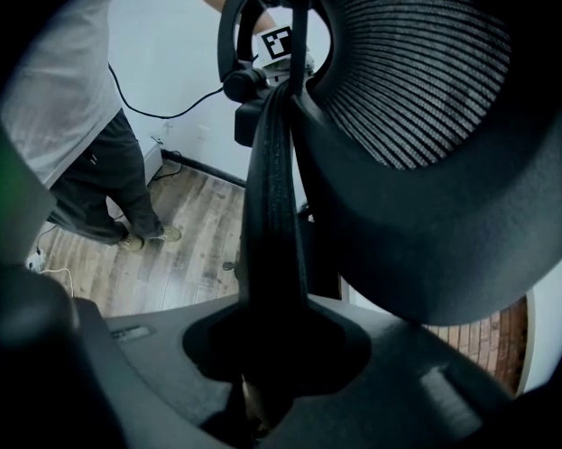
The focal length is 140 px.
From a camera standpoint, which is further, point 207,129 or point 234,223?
point 234,223

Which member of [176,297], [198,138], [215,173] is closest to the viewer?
[176,297]

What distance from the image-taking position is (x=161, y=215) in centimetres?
81.8

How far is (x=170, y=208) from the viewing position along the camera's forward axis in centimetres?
86.6

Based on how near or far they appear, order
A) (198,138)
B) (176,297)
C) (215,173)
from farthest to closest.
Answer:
(215,173) → (198,138) → (176,297)

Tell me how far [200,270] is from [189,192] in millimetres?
630

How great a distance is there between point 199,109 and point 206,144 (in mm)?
278

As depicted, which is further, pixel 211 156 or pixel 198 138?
pixel 211 156

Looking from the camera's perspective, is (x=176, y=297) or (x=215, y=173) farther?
(x=215, y=173)

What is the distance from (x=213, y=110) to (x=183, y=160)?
0.561 meters

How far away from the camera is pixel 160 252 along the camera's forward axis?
735mm

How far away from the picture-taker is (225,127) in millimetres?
774

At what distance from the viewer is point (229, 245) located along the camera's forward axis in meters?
1.020

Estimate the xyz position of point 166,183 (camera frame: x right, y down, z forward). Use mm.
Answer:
(-942, -335, 902)

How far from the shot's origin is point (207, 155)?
0.969 meters

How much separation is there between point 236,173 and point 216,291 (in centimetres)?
96.5

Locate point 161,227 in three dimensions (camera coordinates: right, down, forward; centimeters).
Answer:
(-79.8, 2.4, 74.5)

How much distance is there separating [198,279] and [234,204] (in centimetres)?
67.6

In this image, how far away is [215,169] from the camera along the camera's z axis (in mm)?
1092

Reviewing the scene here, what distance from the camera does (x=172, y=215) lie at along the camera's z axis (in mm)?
862

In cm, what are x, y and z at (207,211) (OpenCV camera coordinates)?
(-59.4, -10.4, 101.6)

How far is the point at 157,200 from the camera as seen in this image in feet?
2.712

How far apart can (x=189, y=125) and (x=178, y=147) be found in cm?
24.7
